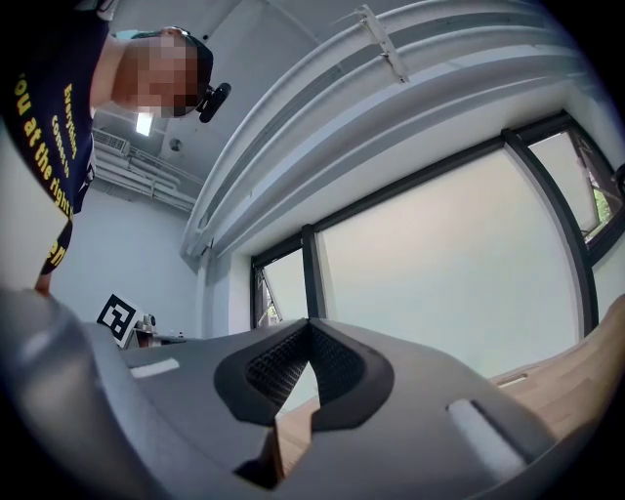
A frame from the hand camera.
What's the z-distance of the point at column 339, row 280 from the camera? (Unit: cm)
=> about 103 cm
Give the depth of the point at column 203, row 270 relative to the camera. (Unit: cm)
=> about 173 cm
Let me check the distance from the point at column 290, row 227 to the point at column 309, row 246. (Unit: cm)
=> about 24 cm
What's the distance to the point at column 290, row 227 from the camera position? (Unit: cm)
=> about 123 cm
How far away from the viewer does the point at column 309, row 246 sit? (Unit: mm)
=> about 1156 mm
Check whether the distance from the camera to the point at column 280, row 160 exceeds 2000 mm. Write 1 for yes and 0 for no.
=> 0
